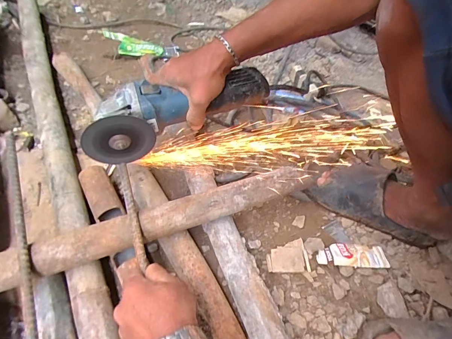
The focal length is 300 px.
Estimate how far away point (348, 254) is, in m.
0.50
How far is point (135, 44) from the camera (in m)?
0.85
